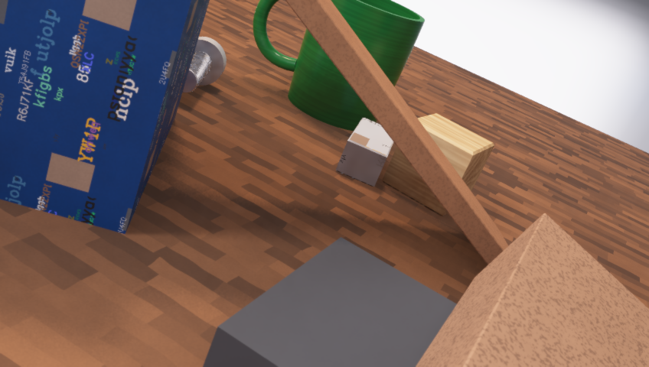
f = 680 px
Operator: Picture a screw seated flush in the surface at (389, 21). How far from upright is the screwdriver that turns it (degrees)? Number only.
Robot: 90
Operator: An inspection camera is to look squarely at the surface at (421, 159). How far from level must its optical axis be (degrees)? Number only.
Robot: 0
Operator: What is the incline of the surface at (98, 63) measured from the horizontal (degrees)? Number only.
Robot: 90
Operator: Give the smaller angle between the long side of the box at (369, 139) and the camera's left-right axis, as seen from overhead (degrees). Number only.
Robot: 77
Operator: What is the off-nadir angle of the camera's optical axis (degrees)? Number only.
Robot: 68
